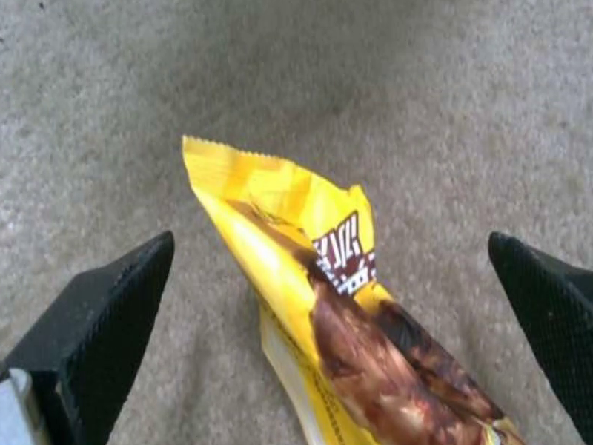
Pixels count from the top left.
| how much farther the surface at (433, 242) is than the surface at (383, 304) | 1.8 in. |
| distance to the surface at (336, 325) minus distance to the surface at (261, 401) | -2.2 in. |
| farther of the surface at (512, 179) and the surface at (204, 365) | The surface at (512, 179). |
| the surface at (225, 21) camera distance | 9.3 in. |
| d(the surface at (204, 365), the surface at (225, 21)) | 6.5 in. |
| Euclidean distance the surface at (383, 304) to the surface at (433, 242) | 2.3 in. |
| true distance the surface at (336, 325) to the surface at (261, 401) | 2.8 in. |
